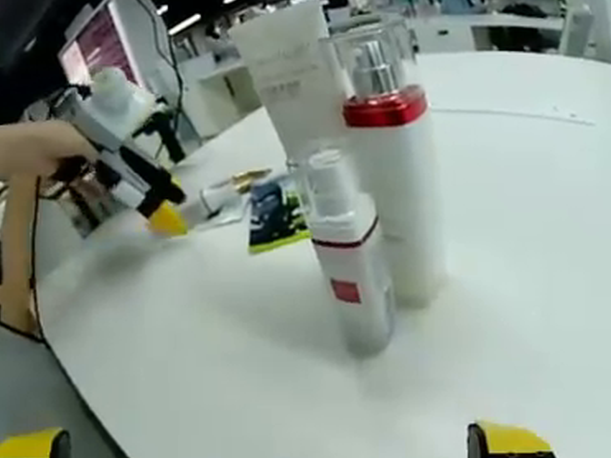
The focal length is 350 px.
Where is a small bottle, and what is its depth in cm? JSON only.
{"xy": [341, 213], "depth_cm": 14.9}
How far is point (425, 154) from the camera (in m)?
0.15
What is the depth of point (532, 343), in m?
0.16
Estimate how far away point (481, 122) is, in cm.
37.5
